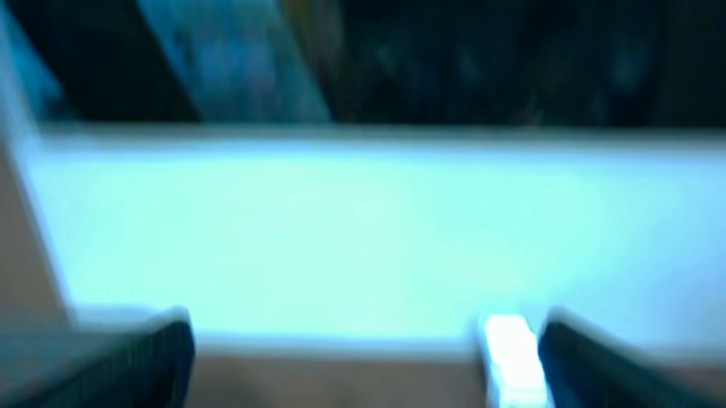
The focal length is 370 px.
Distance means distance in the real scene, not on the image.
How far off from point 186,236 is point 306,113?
277 millimetres

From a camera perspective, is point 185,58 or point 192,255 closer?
point 185,58

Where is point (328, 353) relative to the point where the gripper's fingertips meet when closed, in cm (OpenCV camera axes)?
(-6.3, 22.6, 54.8)

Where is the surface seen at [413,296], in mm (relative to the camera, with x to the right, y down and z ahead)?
(81, 154, 620)

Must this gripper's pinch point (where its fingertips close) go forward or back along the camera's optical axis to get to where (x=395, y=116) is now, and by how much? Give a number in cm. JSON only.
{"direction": "forward", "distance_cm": 44.9}

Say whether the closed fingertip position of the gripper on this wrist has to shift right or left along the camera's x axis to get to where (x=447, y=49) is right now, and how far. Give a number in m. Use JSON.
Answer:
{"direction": "right", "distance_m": 0.116}

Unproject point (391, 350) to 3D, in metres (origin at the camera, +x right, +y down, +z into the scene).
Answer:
(0.047, 0.258, 0.649)

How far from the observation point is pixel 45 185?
1.826ft

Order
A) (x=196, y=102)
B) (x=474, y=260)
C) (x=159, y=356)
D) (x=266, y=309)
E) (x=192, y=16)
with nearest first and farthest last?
(x=159, y=356) → (x=192, y=16) → (x=196, y=102) → (x=474, y=260) → (x=266, y=309)

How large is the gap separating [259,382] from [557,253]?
521mm

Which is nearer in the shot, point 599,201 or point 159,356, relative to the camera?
point 159,356

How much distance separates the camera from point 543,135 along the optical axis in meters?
0.551

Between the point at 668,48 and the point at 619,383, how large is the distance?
63.8 centimetres

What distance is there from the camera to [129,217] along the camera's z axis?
0.578 metres

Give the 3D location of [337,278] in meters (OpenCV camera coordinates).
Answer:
(-0.046, 0.122, 0.612)

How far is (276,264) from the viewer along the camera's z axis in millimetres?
606

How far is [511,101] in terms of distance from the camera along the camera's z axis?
0.537 meters

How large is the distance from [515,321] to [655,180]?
11.86 inches

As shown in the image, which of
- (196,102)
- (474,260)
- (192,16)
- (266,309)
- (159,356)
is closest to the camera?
(159,356)

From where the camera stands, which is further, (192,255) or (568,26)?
(192,255)

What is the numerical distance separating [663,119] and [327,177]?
507mm

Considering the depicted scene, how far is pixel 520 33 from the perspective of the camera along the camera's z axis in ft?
1.656

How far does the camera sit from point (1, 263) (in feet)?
1.714

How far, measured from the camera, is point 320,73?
524 millimetres

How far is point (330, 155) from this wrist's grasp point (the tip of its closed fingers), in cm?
46.4

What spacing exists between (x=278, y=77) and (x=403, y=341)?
485 millimetres

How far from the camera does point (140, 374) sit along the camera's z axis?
0.074 metres
